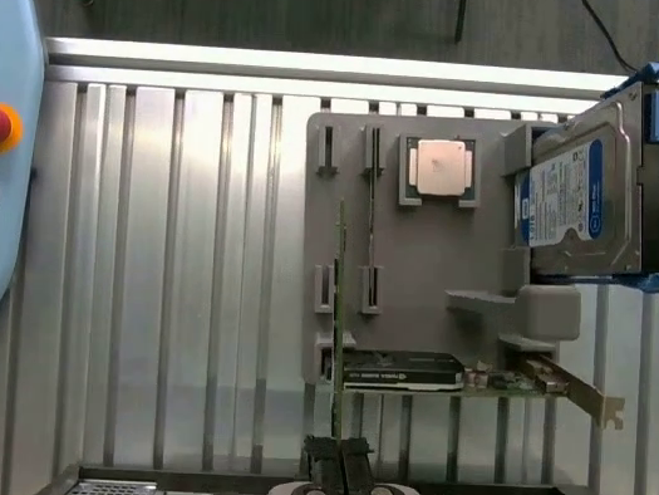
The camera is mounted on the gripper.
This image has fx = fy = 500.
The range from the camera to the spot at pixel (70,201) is 39cm.
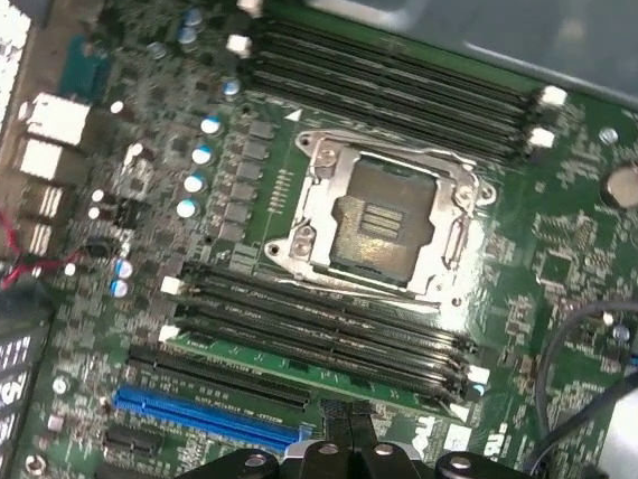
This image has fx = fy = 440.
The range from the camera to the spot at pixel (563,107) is 22cm.
